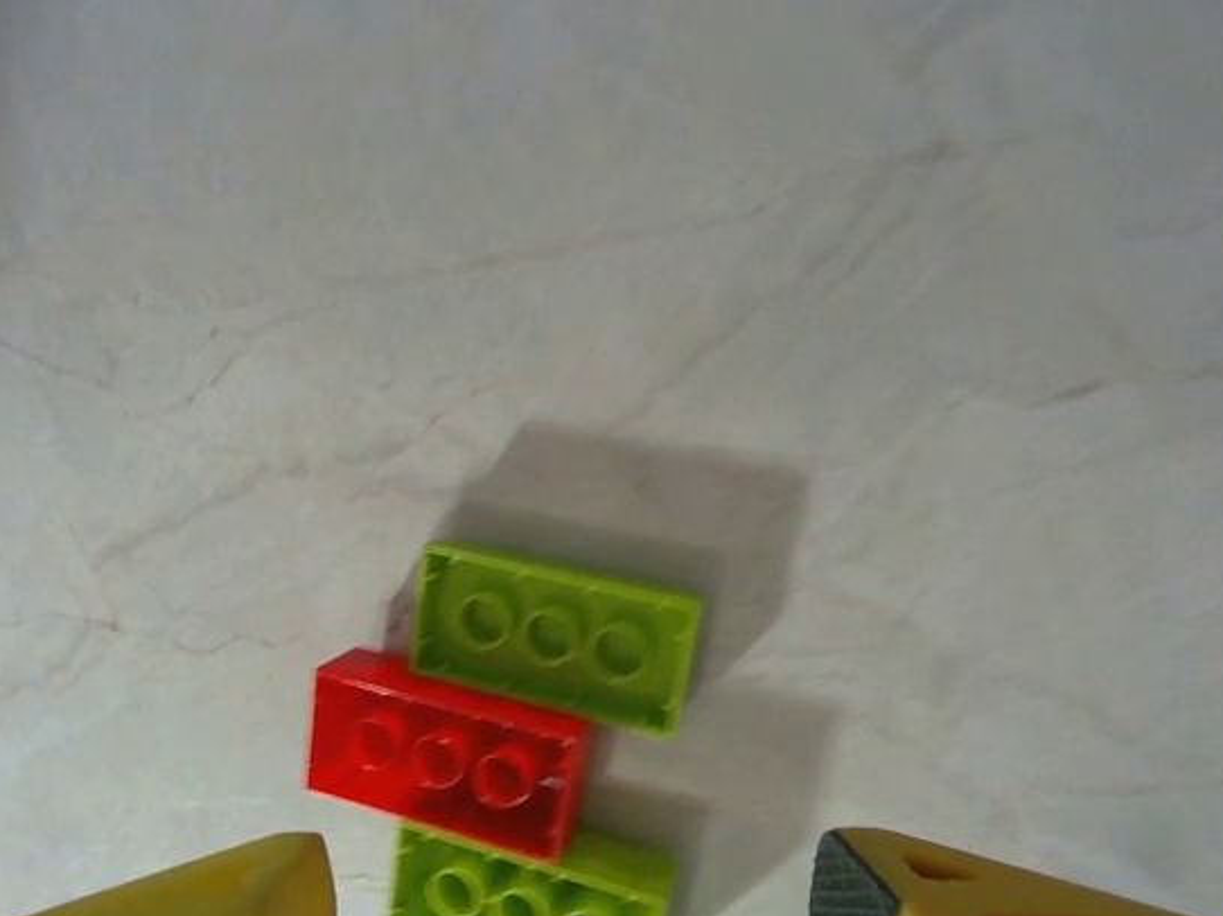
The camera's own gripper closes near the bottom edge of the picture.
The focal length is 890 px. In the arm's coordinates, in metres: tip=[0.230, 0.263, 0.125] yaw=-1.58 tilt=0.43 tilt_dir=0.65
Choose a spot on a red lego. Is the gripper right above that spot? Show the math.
Red lego: pixel (463, 761)
Spot straight below the gripper: (708, 640)
Gap right in the image ≈ -0.053 m
Gap up in the image ≈ -0.026 m
Image right, in the arm's axes = (cos(yaw), sin(yaw)) = (cos(-1.58), sin(-1.58)) = (-0.009, -1.000)
Image up, in the arm's axes = (-sin(yaw), cos(yaw)) = (1.000, -0.009)
Move = gap right × image right + gap up × image up = -0.053 × (-0.009, -1.000) + (-0.026) × (1.000, -0.009) = (-0.026, 0.053) m
Goal = tip + move = (0.230, 0.263) + (-0.026, 0.053) = (0.204, 0.316) m
Length of the move = √((-0.026)² + 0.053²) = 0.059 m
Lined up (within 0.02 m)? 0.059 ≥ 0.02, so no
